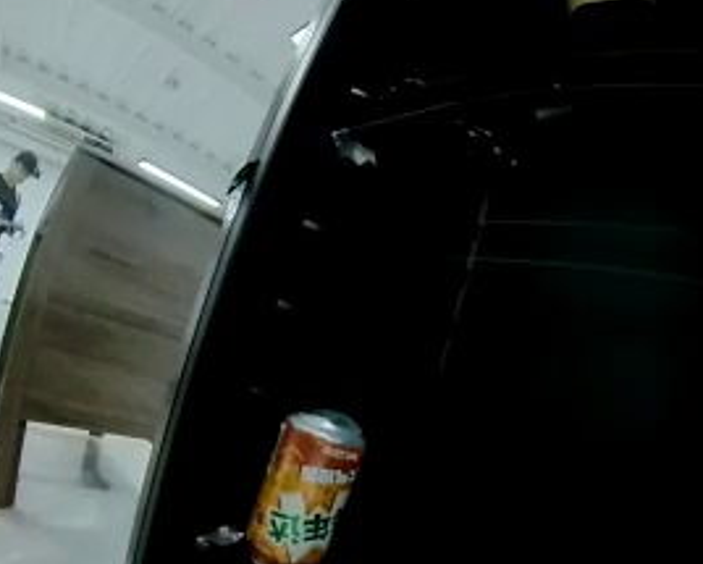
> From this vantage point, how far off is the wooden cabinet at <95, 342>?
The wooden cabinet at <95, 342> sits about 73.6 centimetres away.
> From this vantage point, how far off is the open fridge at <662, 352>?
The open fridge at <662, 352> sits about 32.6 centimetres away.
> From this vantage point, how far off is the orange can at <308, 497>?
The orange can at <308, 497> sits about 22.3 centimetres away.
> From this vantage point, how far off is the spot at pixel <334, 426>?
The spot at pixel <334, 426> sits about 24.4 centimetres away.
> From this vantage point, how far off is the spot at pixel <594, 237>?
The spot at pixel <594, 237> sits about 41.4 centimetres away.
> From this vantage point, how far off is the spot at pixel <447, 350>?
The spot at pixel <447, 350> sits about 46.1 centimetres away.
